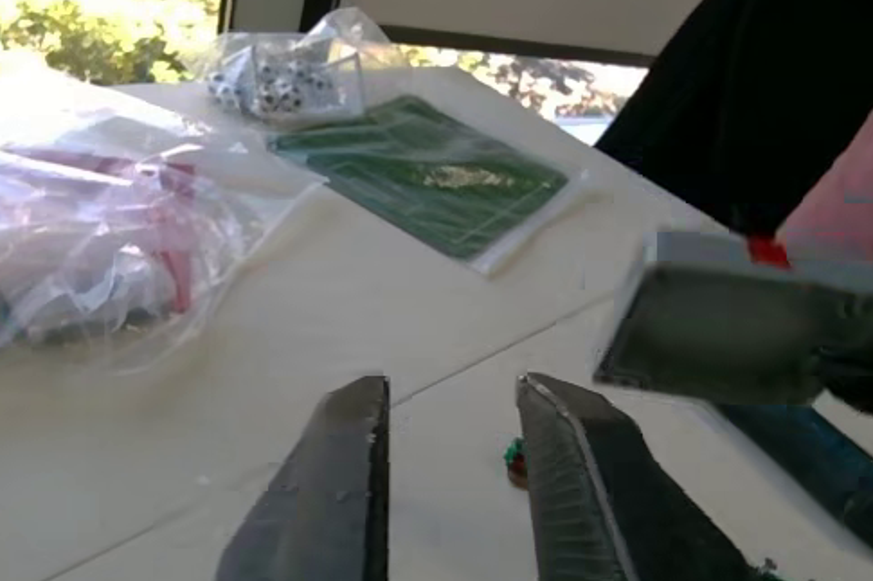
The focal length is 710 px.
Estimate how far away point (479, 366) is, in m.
0.418
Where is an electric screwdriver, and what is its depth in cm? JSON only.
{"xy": [825, 468], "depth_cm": 39.5}
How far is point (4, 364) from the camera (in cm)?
31.7
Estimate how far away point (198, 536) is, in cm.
29.0
